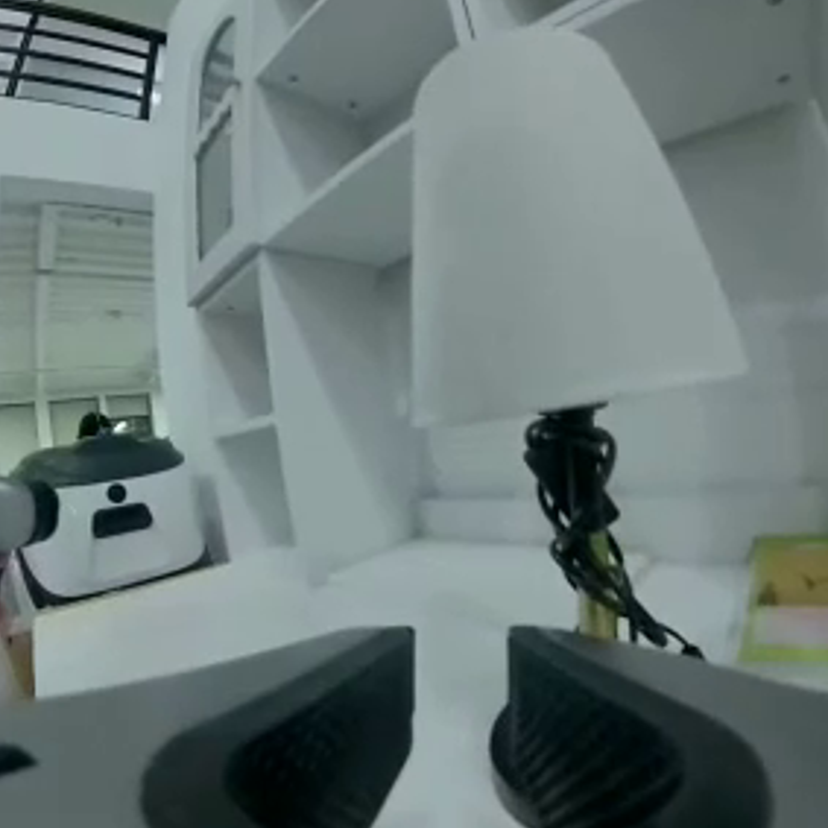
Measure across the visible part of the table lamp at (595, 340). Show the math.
Real size ≈ 12.2 cm
Edges: (415, 344), (740, 338)
Size in pixels = √((740 - 415)² + (344 - 338)²) = 325 px
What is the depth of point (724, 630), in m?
0.31
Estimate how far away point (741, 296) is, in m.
0.43
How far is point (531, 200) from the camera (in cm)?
14.8
